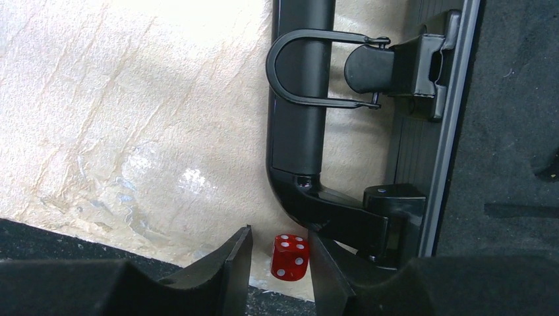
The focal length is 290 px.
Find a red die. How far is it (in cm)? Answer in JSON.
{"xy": [290, 253], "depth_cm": 14.5}
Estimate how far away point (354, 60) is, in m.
0.11
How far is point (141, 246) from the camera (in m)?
0.15
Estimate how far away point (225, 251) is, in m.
0.10
